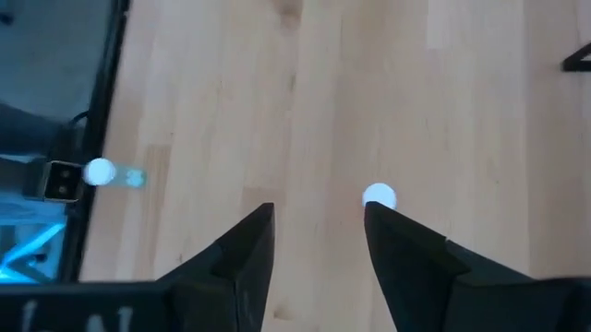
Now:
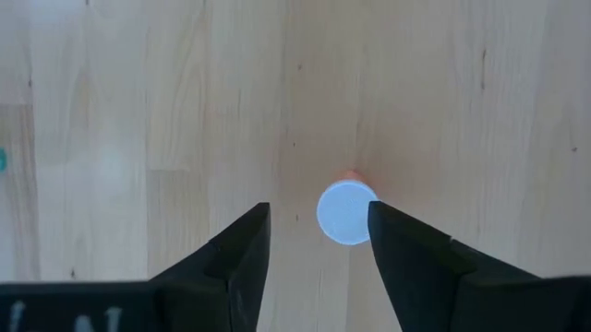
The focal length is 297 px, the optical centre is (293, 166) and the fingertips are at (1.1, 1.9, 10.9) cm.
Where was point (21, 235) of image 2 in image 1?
[146, 230]
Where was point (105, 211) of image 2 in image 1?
[210, 214]
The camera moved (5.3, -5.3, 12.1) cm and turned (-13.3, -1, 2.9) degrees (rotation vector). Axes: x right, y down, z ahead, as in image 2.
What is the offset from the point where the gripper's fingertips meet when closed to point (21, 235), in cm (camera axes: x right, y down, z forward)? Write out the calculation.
In image 1: (146, 230)
Lens distortion: small
Corrected for the turn = (146, 230) rotated by (13.3, 1, -2.9) degrees = (158, 167)
Disparity in x = 158 − 21 = 137 px
Pixels from centre = 158 − 293 = -135 px
Depth = (focal length × move right − pixels from centre × move ahead) ÷ disparity = (297 × 5.3 − (-135) × 12.1) ÷ 137 = (1574.1 − (-1633.5)) ÷ 137 = 3207.6 ÷ 137 = 23.4 cm
Right of the camera ≈ -21.7 cm
Down from the camera ≈ 5.6 cm
Offset = (right, down, depth) − fingertips = (-21.7, 5.6, 23.4) − (1.1, 1.9, 10.9) = (-22.8, 3.7, 12.5) cm
Between the fingers? no
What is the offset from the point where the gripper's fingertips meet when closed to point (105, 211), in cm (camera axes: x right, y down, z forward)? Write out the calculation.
In image 1: (210, 214)
Lens distortion: small
Corrected for the turn = (210, 214) rotated by (13.3, 1, -2.9) degrees = (217, 149)
Disparity in x = 217 − 105 = 112 px
Pixels from centre = 217 − 293 = -76 px
Depth = (focal length × move right − pixels from centre × move ahead) ÷ disparity = (297 × 5.3 − (-76) × 12.1) ÷ 112 = (1574.1 − (-919.6)) ÷ 112 = 2493.7 ÷ 112 = 22.3 cm
Right of the camera ≈ -14.3 cm
Down from the camera ≈ 3.5 cm
Offset = (right, down, depth) − fingertips = (-14.3, 3.5, 22.3) − (1.1, 1.9, 10.9) = (-15.4, 1.6, 11.4) cm
Between the fingers? no
